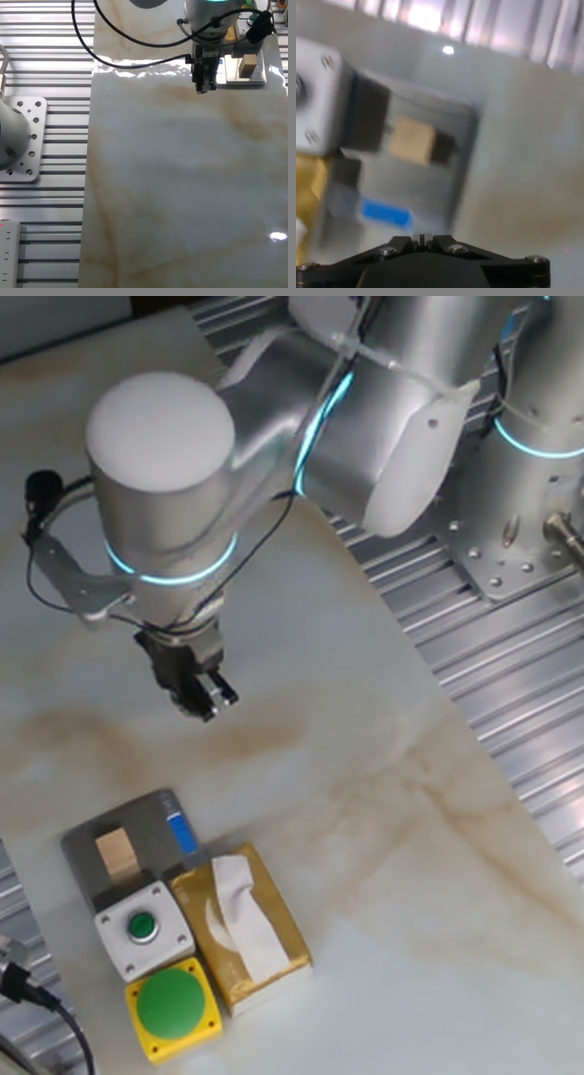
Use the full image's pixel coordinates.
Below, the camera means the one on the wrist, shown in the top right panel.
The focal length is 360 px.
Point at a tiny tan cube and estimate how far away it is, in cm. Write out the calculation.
Pixel: (413, 141)
Endpoints: (391, 134), (433, 148)
Apparent size = sqrt((433 - 391)^2 + (148 - 134)^2) = 44 px
Physical size ≈ 3.5 cm
Distance = focal length * physical size / apparent size = 360 * 3.5 / 44 = 28.6 cm
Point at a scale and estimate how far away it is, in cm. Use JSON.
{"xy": [446, 173], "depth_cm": 31.9}
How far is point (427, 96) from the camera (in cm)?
31.9
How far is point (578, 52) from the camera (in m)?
0.337
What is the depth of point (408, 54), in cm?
32.9
